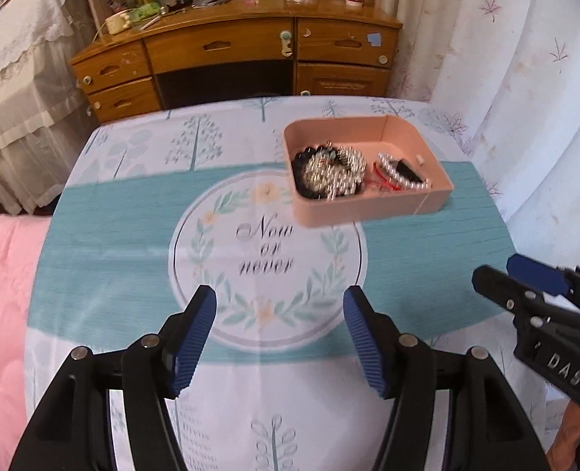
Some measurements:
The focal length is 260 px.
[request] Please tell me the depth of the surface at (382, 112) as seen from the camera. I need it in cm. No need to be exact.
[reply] About 38 centimetres from the camera.
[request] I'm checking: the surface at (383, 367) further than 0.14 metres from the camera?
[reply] no
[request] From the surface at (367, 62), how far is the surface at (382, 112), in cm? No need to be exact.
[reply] 50 centimetres
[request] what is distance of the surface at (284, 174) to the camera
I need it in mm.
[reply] It's 307 millimetres away.
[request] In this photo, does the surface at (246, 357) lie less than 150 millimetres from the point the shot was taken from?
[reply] no
